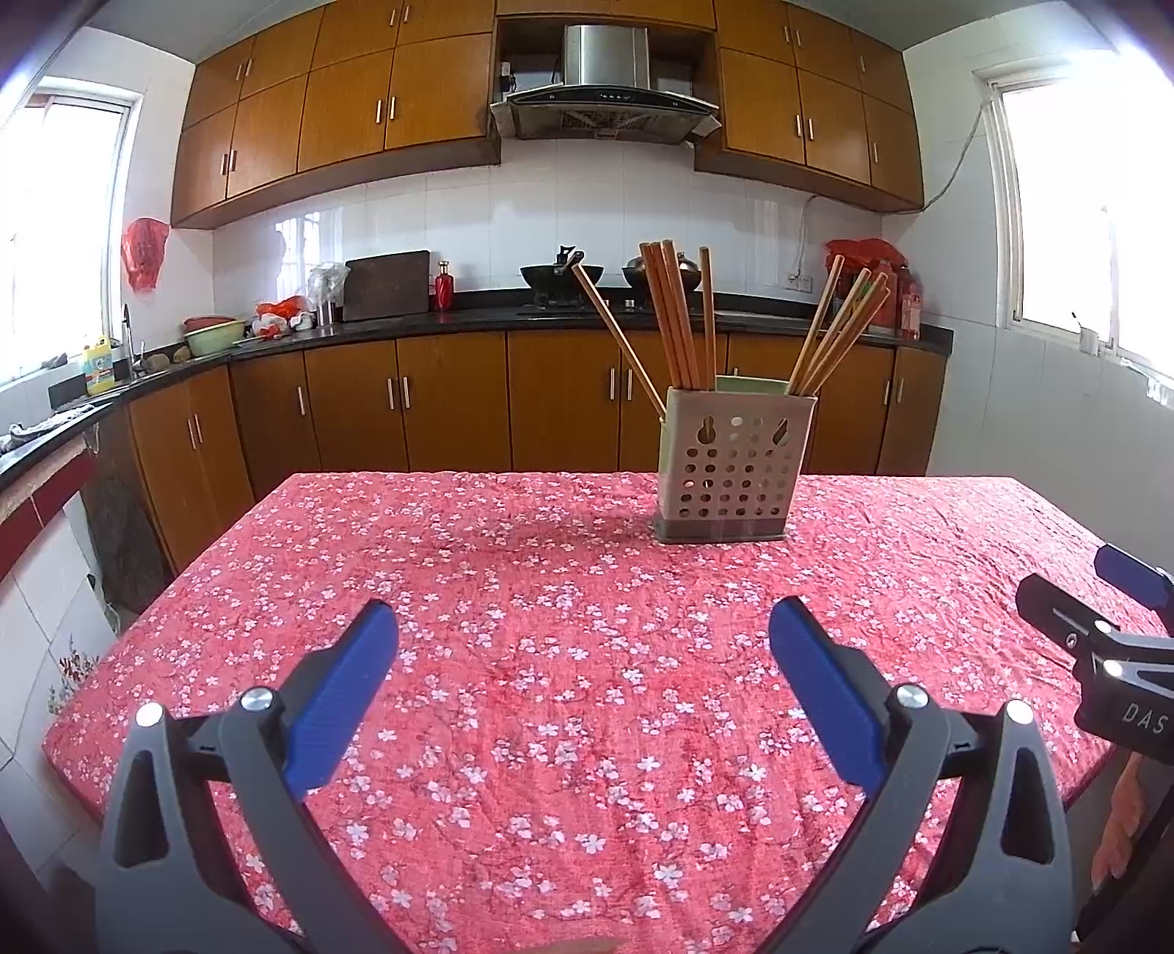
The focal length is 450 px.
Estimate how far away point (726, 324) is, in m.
1.441
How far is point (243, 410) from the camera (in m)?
1.401
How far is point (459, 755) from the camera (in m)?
0.200
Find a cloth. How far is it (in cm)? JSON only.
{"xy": [585, 746], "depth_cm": 21.1}
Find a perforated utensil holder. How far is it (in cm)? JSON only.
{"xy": [735, 442], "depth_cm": 36.7}
